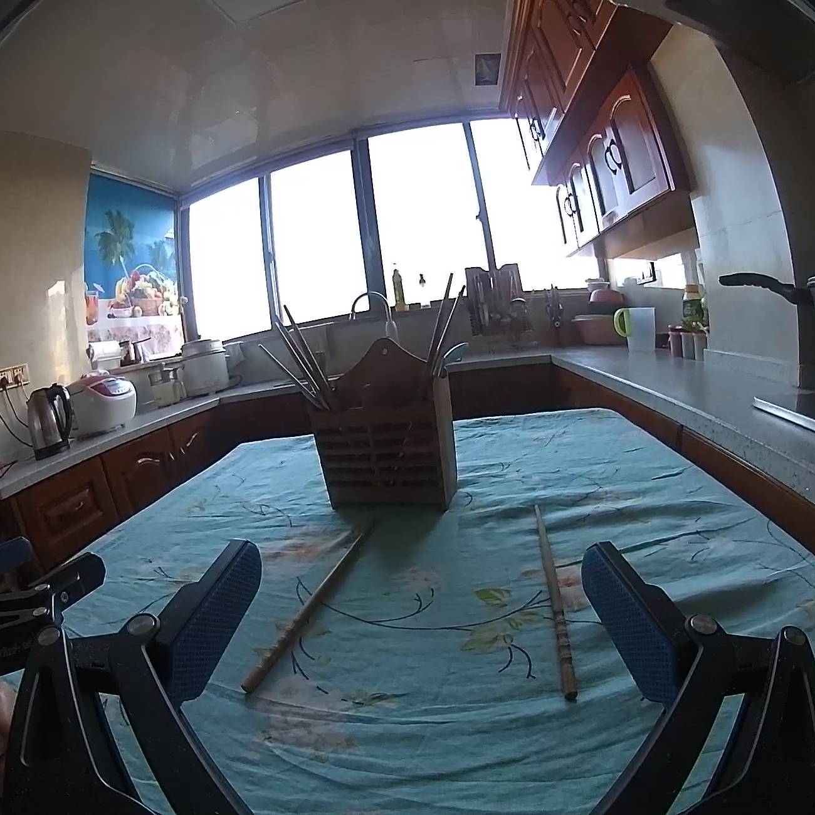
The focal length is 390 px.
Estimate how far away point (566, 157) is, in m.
1.30
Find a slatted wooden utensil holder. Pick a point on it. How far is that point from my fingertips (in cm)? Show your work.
Where the fingertips would meet: at (422, 536), depth ~ 12.9 cm
Slatted wooden utensil holder: at (387, 448), depth ~ 40.5 cm
Ahead = object depth - fingertip depth = 40.5 - 12.9 = 27.6 cm
Right of the fingertips ~ -3.4 cm
Down from the fingertips ~ -1.7 cm
Total distance = sqrt(ahead**2 + right**2 + down**2) = sqrt(27.6**2 + (-3.4)**2 + (-1.7)**2) = 27.9 cm
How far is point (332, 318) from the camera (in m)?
2.10
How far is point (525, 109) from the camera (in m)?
1.34
